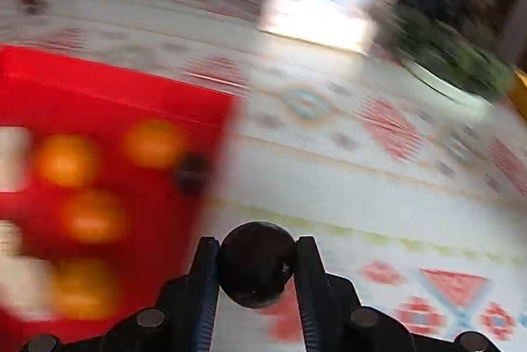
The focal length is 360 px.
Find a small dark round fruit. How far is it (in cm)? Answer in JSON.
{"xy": [257, 264], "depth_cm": 11.0}
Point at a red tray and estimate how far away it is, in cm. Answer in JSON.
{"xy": [117, 86], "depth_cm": 28.0}
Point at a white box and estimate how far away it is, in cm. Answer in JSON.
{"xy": [318, 3], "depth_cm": 42.6}
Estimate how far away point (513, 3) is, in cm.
249.2
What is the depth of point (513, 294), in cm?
23.2
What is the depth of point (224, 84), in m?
0.347
